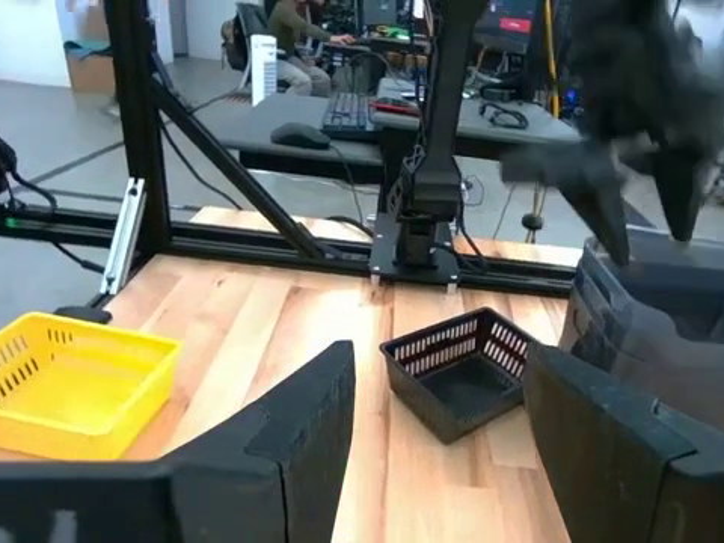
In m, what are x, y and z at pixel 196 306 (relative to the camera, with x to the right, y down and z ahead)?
(-0.194, 0.042, 0.594)

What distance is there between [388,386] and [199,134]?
384 millimetres

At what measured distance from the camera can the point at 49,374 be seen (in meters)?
0.469

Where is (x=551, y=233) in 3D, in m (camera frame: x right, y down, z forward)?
(1.168, -0.237, 2.920)

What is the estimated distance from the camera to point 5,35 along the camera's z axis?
15.125 ft

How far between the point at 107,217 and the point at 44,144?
3633 millimetres

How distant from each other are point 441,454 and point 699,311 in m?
0.306

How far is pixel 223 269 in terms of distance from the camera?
0.676 metres

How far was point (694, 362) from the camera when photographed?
348 mm

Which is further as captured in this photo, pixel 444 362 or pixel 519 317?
pixel 519 317

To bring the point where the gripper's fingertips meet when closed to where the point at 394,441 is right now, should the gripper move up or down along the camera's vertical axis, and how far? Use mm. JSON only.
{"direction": "down", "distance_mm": 133}

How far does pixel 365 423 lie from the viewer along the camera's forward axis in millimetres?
451

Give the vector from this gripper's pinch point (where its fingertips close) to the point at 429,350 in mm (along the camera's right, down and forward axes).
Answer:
(52, 63, 396)

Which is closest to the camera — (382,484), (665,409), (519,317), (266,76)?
(665,409)

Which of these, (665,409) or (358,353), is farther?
(358,353)

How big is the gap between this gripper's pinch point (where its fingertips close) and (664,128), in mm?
242

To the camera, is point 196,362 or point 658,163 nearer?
point 658,163

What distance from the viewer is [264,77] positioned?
3.276m

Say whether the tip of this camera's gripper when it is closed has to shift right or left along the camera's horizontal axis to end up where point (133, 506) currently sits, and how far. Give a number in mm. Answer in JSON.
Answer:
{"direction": "left", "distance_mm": 35}

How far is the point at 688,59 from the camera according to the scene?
245 millimetres

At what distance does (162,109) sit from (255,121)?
53.3cm

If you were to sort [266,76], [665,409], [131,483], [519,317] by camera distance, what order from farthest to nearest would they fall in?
[266,76], [519,317], [665,409], [131,483]

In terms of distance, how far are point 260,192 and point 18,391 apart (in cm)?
33.7

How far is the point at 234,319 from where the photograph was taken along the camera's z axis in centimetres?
57.8

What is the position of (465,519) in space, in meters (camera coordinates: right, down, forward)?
(0.080, 0.192, 0.369)

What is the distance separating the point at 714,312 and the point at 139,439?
0.559 metres

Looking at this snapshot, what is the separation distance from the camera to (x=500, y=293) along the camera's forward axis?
0.677m
